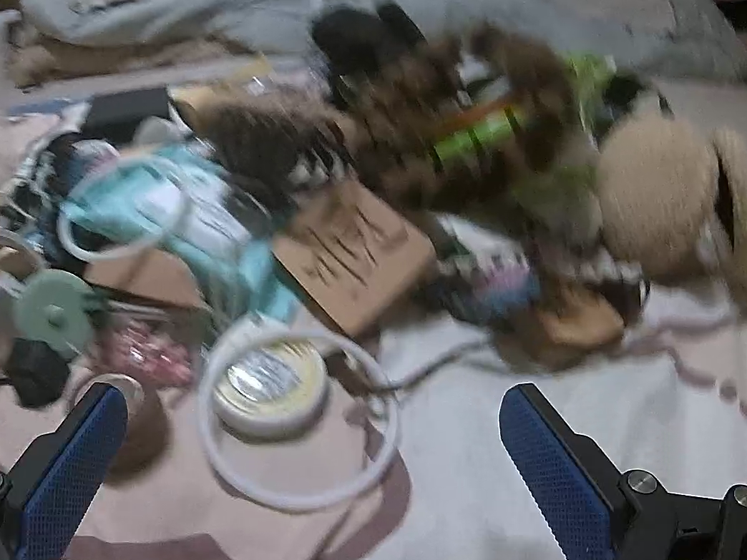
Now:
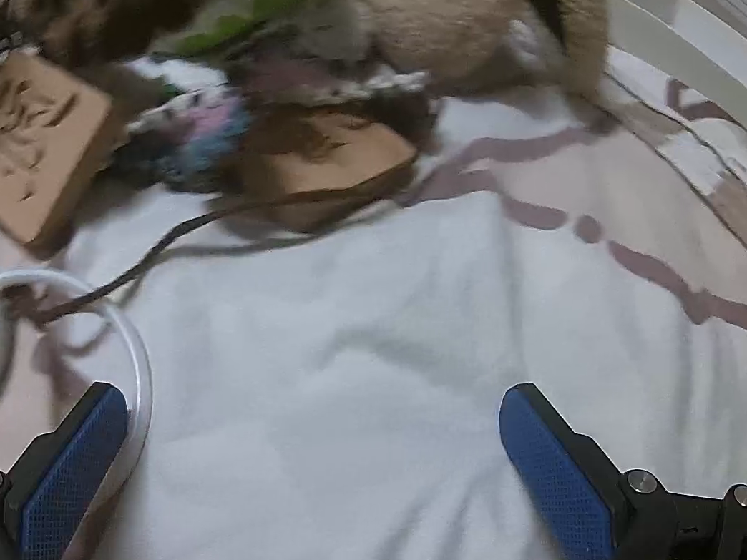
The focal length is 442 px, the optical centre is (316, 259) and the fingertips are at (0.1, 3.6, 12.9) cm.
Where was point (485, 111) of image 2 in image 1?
[673, 297]
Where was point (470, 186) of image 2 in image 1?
[657, 351]
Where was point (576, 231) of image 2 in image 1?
[721, 389]
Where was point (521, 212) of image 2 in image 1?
[687, 372]
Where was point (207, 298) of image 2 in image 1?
[484, 402]
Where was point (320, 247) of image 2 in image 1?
[561, 383]
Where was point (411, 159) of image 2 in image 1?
[621, 327]
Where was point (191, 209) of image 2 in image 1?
[471, 336]
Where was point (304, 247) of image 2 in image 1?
[550, 381]
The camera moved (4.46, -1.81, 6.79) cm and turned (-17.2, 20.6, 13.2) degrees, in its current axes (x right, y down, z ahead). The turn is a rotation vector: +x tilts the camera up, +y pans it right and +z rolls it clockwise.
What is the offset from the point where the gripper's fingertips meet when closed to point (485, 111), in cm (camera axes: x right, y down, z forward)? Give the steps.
Match in image 1: (673, 297)
Lens distortion: too large to triangulate
Estimated depth ≈ 17.9 cm
Right of the camera ≈ 7.5 cm
Down from the camera ≈ -6.6 cm
From the fingertips = (right, down, depth) - fingertips = (7.5, -6.6, 17.9) - (0.1, 3.6, 12.9) = (7.4, -10.2, 5.0) cm
Between the fingers? no
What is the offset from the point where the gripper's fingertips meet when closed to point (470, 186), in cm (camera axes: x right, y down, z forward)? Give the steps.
Match in image 1: (657, 351)
Lens distortion: too large to triangulate
Estimated depth ≈ 15.3 cm
Right of the camera ≈ 5.6 cm
Down from the camera ≈ -2.7 cm
From the fingertips = (right, down, depth) - fingertips = (5.6, -2.7, 15.3) - (0.1, 3.6, 12.9) = (5.5, -6.3, 2.4) cm
Between the fingers? no
